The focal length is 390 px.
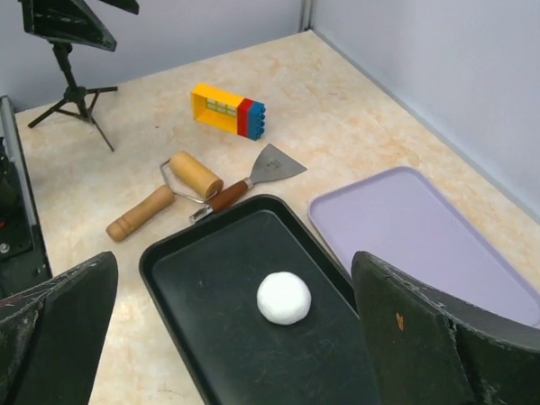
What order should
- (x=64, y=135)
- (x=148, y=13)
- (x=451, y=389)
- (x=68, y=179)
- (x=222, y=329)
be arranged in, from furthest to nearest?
1. (x=148, y=13)
2. (x=64, y=135)
3. (x=68, y=179)
4. (x=222, y=329)
5. (x=451, y=389)

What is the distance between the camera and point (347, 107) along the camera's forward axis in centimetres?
79.7

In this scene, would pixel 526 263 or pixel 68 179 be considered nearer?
pixel 526 263

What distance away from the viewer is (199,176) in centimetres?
61.6

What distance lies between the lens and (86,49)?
79.1 cm

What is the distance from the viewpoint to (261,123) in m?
0.706

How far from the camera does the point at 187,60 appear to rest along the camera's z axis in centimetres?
92.8

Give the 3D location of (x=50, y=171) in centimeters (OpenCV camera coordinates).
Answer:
(-38.4, -5.4, 65.5)

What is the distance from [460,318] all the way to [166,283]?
49.9 cm

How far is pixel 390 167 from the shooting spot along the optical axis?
2.296 ft

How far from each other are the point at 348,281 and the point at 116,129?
1.664 ft

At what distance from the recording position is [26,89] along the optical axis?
0.784 meters

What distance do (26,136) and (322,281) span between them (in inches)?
23.69

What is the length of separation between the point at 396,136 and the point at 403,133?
0.057 ft

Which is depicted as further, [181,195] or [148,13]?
[148,13]

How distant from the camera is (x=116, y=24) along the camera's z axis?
78.5cm

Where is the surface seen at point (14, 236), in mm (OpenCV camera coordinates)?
(-385, 52, 561)

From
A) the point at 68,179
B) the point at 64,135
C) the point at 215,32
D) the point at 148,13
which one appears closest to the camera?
the point at 68,179

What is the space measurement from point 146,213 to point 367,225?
0.343m

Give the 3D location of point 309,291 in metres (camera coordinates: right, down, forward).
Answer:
(0.054, 0.124, 0.545)

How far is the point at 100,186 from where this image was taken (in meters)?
0.642

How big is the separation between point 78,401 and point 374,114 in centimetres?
76.6

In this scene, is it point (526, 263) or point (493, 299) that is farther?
point (526, 263)
